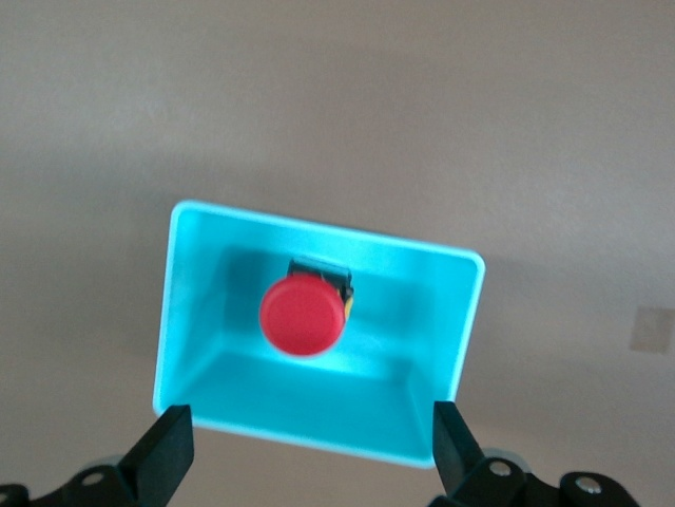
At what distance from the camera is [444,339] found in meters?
0.209

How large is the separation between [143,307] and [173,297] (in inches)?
3.41

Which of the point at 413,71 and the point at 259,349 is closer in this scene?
the point at 413,71

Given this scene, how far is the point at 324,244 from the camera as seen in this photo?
252 mm

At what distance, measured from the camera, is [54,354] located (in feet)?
0.897

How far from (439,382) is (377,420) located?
43 mm

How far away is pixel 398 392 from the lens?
0.255 m

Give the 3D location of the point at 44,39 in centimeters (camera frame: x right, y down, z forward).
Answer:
(-17.6, -13.0, 24.2)

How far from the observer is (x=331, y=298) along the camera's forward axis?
17.9 centimetres

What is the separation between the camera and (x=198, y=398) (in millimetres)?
214

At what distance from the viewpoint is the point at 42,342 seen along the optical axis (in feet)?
0.893

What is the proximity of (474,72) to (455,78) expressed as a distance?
0.037 ft

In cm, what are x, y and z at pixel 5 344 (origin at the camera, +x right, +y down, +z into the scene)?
(-22.6, 5.9, 27.4)

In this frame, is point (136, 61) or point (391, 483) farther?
point (391, 483)

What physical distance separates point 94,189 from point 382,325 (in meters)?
0.200

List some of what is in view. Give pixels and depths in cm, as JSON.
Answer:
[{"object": "red cap", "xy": [303, 315], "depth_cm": 17.9}, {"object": "bin", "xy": [316, 407], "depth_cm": 22.8}]

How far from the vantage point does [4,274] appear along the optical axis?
0.266 meters

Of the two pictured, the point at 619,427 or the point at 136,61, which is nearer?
the point at 136,61
